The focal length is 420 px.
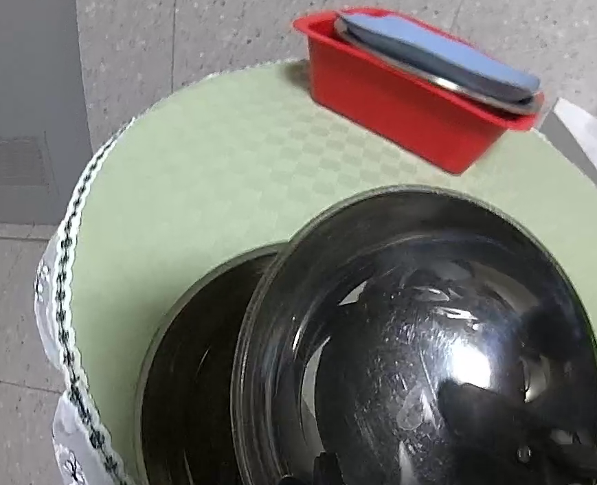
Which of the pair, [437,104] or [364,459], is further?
[437,104]

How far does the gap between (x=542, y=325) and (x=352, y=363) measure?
87 millimetres

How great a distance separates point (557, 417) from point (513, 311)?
0.051 meters

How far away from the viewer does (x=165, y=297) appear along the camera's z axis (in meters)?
0.234

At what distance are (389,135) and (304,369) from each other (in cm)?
29.7

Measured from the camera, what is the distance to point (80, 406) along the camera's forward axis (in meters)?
0.172

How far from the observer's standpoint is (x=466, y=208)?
16.2 cm

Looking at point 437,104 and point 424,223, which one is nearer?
point 424,223

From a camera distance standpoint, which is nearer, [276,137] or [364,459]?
[364,459]

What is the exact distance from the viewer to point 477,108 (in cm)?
31.6

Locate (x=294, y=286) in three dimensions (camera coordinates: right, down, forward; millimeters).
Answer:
(-1, 15, 144)

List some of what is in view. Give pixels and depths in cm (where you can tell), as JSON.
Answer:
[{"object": "dark round steel dish", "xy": [195, 400]}, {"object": "large shiny steel bowl", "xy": [415, 372], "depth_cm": 16.2}]

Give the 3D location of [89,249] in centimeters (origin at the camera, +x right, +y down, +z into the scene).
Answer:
(-13.0, -0.1, 24.8)

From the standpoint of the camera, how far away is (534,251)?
0.161 meters

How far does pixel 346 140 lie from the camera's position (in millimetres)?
385

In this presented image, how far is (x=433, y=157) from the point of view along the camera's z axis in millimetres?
382

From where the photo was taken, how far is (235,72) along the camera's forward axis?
0.440 meters

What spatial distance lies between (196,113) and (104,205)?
140 mm
